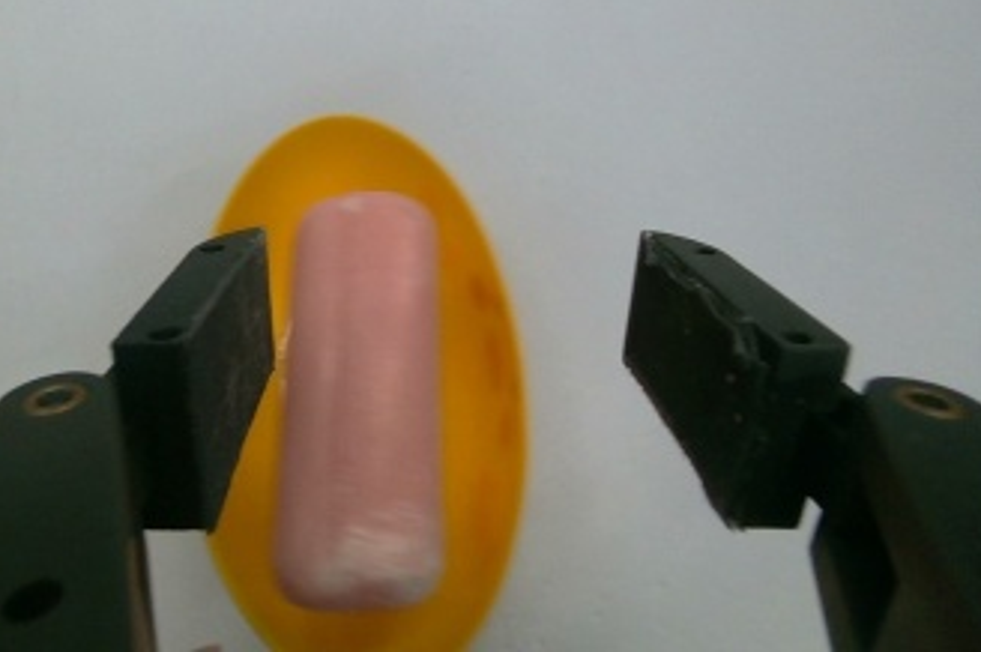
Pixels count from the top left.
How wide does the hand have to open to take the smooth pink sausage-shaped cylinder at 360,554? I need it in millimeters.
About 30 mm.
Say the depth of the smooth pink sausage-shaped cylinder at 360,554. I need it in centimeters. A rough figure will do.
About 11 cm.
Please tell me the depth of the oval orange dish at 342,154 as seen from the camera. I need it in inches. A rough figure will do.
About 6 in.
